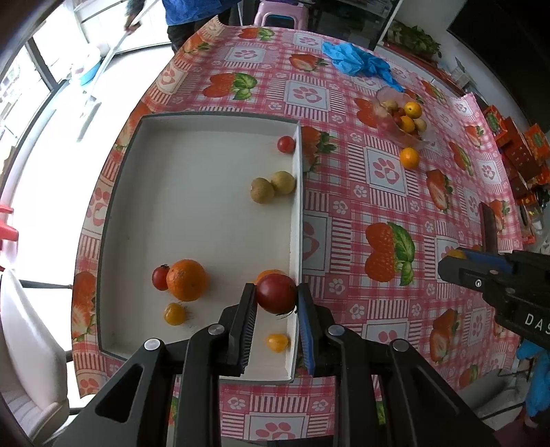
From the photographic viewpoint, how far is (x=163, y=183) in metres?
0.229

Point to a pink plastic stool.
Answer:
(281, 8)

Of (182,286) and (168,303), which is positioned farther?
(168,303)

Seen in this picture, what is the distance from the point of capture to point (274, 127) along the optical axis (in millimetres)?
251

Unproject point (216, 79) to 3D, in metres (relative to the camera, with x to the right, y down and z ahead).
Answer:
(-0.107, -0.272, 0.288)

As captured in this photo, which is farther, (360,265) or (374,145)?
(374,145)

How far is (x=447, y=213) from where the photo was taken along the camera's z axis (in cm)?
28.3

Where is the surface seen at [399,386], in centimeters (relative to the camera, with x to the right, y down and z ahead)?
(3.7, 4.6, 4.4)

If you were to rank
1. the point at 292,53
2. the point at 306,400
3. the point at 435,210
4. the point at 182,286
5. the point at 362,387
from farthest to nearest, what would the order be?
the point at 292,53
the point at 435,210
the point at 306,400
the point at 182,286
the point at 362,387

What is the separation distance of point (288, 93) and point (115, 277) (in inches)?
14.47

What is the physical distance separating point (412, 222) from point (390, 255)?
2.80 inches

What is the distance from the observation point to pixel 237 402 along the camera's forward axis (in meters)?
0.186

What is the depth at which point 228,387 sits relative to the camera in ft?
0.624

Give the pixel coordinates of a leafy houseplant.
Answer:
(414, 37)

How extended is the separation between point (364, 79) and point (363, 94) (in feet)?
0.223

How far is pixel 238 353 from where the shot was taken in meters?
0.066

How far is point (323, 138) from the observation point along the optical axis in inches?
11.03

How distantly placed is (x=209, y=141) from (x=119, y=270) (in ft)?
0.652

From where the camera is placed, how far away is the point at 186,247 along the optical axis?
217 millimetres
